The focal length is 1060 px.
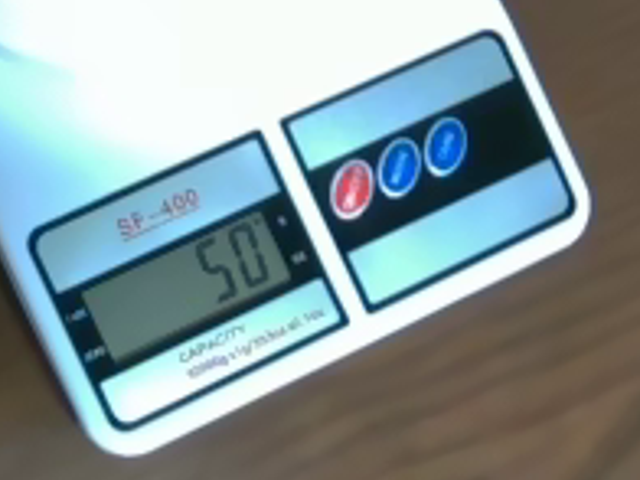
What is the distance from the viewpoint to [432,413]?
29.8 centimetres

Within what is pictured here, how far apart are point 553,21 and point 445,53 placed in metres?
0.054

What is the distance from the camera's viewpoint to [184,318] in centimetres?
26.7

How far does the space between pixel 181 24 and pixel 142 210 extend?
48 mm

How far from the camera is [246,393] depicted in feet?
0.882

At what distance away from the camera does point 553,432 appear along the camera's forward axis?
306 millimetres

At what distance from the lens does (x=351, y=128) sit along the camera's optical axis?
29.1 centimetres

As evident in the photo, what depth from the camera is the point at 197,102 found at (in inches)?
10.93

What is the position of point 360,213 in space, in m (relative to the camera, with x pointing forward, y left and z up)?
(0.288, -0.009, 0.006)

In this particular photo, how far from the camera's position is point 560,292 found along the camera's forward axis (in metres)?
0.319

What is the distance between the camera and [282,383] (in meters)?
0.287

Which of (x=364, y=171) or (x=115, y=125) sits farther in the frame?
(x=364, y=171)

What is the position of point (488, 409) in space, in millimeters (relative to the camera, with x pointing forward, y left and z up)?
(303, -44, -47)

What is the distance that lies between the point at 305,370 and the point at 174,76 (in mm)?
82

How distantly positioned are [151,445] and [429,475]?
0.258ft

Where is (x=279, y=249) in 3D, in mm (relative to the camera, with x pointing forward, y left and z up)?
(279, 11, -3)

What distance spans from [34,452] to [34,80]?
9.5 centimetres

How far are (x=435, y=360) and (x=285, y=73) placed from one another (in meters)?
0.088

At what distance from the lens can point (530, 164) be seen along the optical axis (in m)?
0.306
